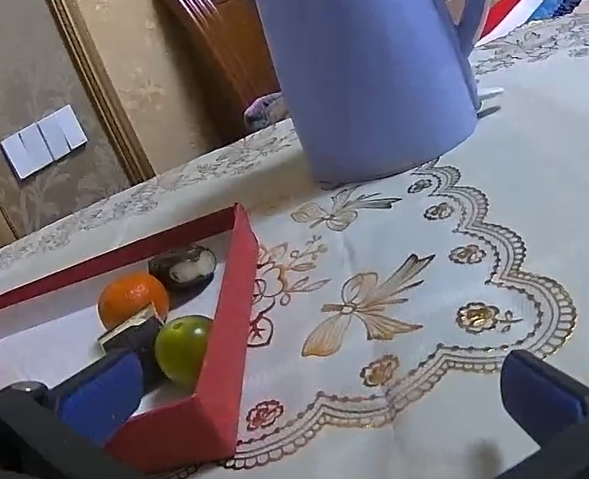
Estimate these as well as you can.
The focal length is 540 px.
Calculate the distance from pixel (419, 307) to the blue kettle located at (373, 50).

Estimated: 8.3 inches.

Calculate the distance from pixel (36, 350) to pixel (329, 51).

Estimated: 11.9 inches.

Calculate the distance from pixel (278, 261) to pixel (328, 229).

Estimated: 1.5 inches.

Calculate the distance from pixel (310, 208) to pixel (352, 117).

Estimated: 2.9 inches.

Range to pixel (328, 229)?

Around 13.7 inches.

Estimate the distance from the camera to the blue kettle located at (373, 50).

Roughly 14.6 inches.

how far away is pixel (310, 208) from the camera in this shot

That's 15.4 inches.

